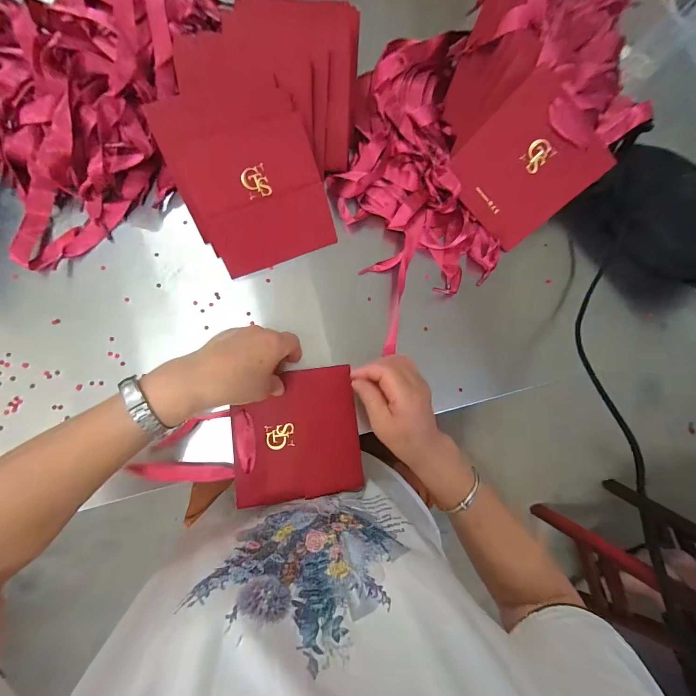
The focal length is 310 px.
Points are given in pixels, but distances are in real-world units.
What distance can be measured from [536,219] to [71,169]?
0.559 meters

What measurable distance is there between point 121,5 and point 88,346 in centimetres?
37.3

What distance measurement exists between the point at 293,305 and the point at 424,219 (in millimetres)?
202

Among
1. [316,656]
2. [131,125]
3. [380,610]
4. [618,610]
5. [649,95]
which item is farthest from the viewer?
[618,610]

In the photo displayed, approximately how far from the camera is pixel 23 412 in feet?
1.084

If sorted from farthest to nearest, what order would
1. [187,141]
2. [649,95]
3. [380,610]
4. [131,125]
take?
[649,95]
[131,125]
[187,141]
[380,610]

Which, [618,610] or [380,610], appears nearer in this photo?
[380,610]

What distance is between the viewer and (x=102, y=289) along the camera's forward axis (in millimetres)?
358

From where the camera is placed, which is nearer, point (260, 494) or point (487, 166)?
point (260, 494)

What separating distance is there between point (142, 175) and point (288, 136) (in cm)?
18.9

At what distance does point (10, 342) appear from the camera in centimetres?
34.2

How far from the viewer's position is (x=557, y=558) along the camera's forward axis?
3.522 feet

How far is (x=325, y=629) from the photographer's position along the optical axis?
20.1 cm

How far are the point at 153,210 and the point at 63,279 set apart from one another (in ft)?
0.423

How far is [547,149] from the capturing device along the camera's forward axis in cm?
35.8

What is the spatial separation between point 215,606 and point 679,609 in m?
1.202

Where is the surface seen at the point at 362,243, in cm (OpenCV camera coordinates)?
(1.9, -14.0, 41.2)

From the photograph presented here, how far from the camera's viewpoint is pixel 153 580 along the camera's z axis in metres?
0.252

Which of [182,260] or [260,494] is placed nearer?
[260,494]

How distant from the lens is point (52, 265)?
1.167 ft

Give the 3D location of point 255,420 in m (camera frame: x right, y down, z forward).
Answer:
(-0.103, 0.080, 0.341)

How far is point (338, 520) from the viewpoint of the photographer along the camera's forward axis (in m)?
0.292

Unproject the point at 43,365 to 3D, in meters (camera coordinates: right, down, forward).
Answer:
(-0.338, 0.020, 0.341)
